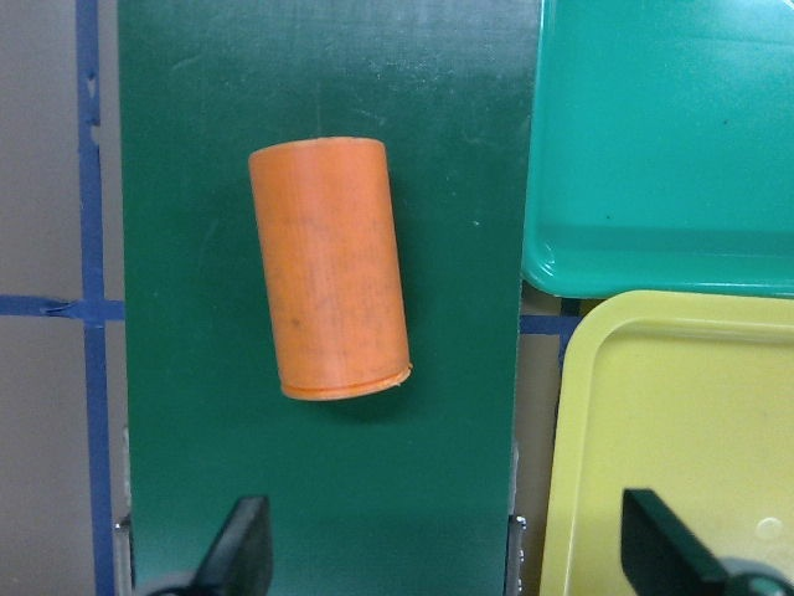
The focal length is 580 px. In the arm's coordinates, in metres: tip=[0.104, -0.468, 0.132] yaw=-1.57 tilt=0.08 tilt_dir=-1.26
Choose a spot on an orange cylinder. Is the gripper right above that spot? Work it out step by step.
Orange cylinder: at (320, 189)
Where the gripper would land: (417, 430)
Gap right in the picture ~ -0.033 m
Gap up in the picture ~ 0.090 m
Picture right, in the arm's axes = (cos(yaw), sin(yaw)) = (cos(-1.57), sin(-1.57)) = (0.001, -1.000)
Picture up, in the arm's axes = (-sin(yaw), cos(yaw)) = (1.000, 0.001)
Move = gap right * picture right + gap up * picture up = -0.033 * (0.001, -1.000) + 0.090 * (1.000, 0.001) = (0.090, 0.033) m
Target = tip + move = (0.104, -0.468) + (0.090, 0.033) = (0.194, -0.435) m
Length of the move = sqrt(0.090**2 + 0.033**2) = 0.096 m
Lined up (within 0.02 m)? 0.096 >= 0.02, so no
